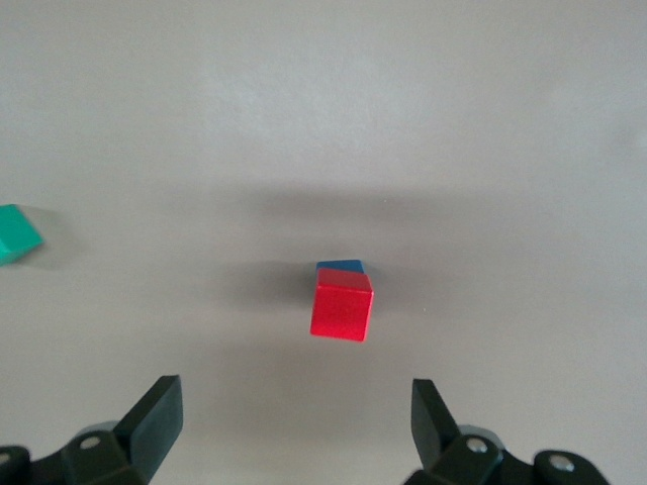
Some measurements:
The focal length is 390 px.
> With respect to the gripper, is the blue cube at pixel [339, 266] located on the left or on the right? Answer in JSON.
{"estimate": "right"}
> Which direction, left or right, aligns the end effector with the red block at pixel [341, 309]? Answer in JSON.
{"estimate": "right"}
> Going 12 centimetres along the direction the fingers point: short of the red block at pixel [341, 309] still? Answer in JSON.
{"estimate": true}
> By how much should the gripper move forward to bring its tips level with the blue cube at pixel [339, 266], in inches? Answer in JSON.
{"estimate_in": 10.2}
